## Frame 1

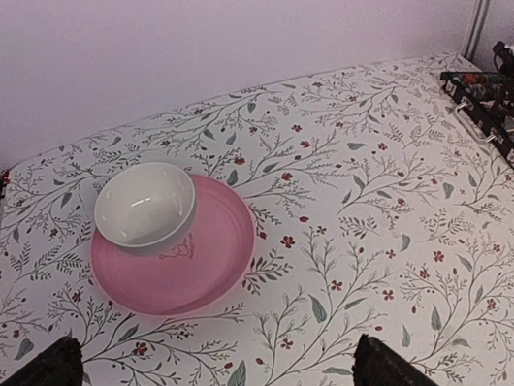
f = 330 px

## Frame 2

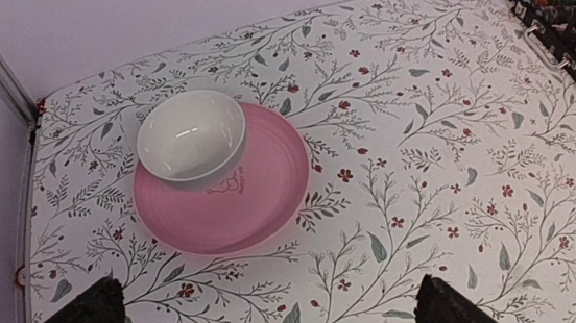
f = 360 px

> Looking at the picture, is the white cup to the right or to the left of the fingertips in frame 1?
left
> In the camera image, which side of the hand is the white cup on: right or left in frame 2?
left
